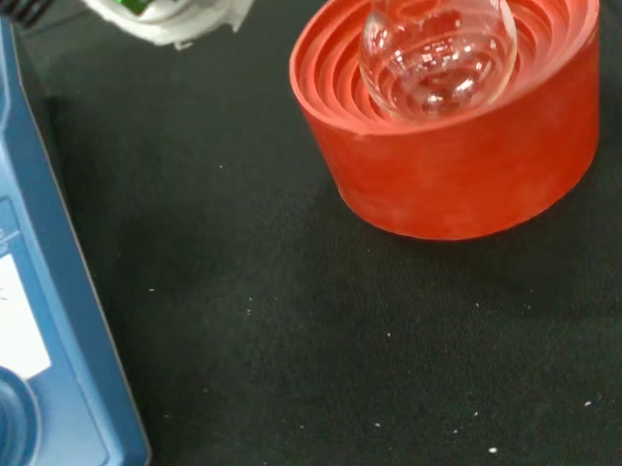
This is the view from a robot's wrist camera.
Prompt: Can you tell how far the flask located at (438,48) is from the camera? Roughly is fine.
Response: Its depth is about 184 mm.

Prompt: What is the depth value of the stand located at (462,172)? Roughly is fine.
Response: It's 176 mm away.

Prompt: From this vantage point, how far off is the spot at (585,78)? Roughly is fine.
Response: The spot at (585,78) sits about 174 mm away.

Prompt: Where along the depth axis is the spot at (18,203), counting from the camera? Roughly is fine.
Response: Around 195 mm.

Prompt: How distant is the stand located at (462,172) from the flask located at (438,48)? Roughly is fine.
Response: Estimated: 39 mm.

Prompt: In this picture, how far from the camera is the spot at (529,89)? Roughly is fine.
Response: About 160 mm from the camera.

